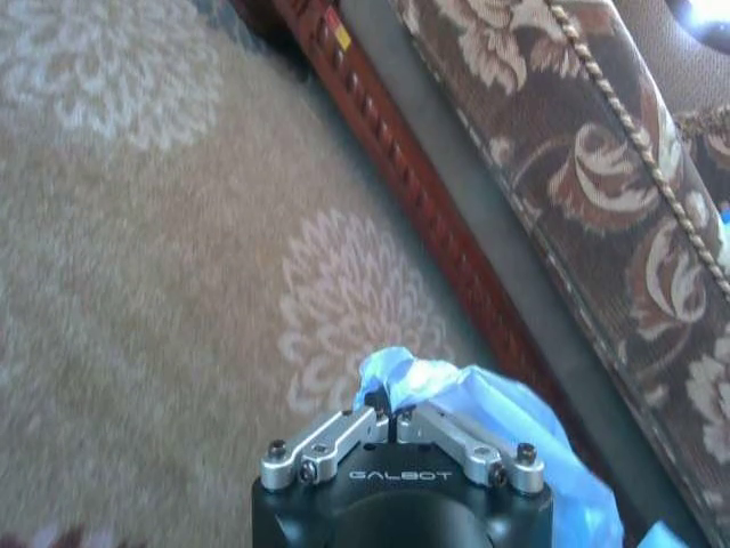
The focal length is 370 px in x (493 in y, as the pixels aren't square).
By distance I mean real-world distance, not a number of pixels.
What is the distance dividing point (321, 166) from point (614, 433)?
703mm

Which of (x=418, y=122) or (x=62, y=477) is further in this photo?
(x=418, y=122)

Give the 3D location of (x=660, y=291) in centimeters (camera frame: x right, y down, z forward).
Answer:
(43.1, 1.6, 54.6)

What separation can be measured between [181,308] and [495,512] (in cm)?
39.8

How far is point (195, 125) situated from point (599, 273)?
0.618 meters

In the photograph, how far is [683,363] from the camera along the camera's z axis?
0.568m

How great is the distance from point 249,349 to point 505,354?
50.7 cm

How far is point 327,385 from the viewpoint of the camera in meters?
0.529

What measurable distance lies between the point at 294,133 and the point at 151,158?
0.287 meters

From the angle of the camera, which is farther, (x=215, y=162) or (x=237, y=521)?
(x=215, y=162)

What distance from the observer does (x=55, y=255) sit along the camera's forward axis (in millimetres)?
348

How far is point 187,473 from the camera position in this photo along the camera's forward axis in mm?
363

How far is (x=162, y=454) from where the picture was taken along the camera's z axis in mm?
354

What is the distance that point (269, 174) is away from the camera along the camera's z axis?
60.5 cm

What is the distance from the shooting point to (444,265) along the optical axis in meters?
0.722

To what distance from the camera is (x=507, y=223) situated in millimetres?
662

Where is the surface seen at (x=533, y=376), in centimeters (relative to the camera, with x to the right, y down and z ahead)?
(32.6, 14.8, 74.1)

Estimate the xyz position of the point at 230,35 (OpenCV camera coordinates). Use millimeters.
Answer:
(-252, -327, 667)

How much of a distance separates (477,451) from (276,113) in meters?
0.646

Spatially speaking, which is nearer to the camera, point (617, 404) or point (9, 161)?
point (9, 161)

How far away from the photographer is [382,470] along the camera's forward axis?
134 millimetres

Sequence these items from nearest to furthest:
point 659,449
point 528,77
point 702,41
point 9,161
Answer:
point 9,161
point 528,77
point 659,449
point 702,41

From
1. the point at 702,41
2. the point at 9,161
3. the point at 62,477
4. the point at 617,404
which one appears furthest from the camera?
the point at 702,41
